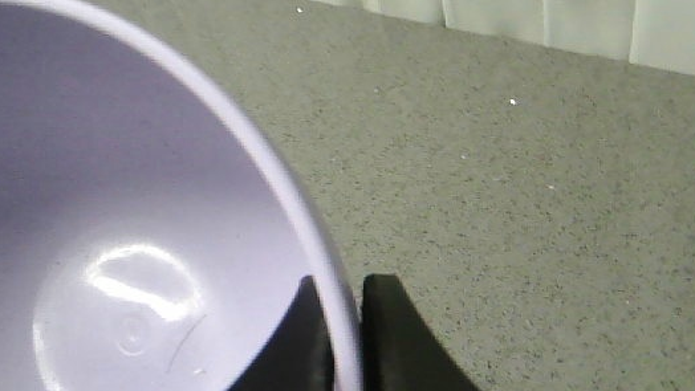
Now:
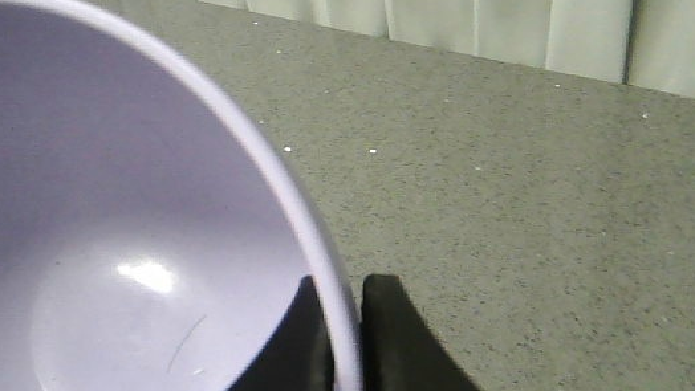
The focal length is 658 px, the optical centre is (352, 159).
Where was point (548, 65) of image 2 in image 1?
[633, 58]
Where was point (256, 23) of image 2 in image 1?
[300, 10]
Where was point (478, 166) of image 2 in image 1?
[550, 184]
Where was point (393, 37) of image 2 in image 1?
[450, 25]
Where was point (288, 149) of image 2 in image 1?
[335, 159]
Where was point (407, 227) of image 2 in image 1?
[468, 259]
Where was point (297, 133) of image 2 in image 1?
[344, 140]
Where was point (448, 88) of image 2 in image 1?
[515, 86]
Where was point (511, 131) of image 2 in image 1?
[589, 141]
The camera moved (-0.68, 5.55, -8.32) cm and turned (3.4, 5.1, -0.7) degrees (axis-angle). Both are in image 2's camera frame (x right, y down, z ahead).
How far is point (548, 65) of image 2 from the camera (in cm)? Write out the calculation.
In image 1: (633, 58)
Lens distortion: small
Without the rotation = (633, 58) rotated by (-3.4, -5.1, 0.7) degrees = (565, 103)
Shift in y = 103 - 65 = 38 px
Pixels from centre = 103 - 159 = -56 px
Depth = (focal length * move down - pixels from centre * move ahead) / shift = (658 * 5.55 - (-56) * (-8.32)) / 38 = (3651.9 - 465.92) / 38 = 3185.98 / 38 = 83.8 cm
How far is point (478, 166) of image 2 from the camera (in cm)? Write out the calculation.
In image 1: (550, 184)
Lens distortion: small
Without the rotation = (550, 184) rotated by (-3.4, -5.1, 0.7) degrees = (488, 224)
Shift in y = 224 - 166 = 58 px
Pixels from centre = 224 - 159 = 65 px
Depth = (focal length * move down - pixels from centre * move ahead) / shift = (658 * 5.55 - 65 * (-8.32)) / 58 = (3651.9 - (-540.8)) / 58 = 4192.7 / 58 = 72.3 cm
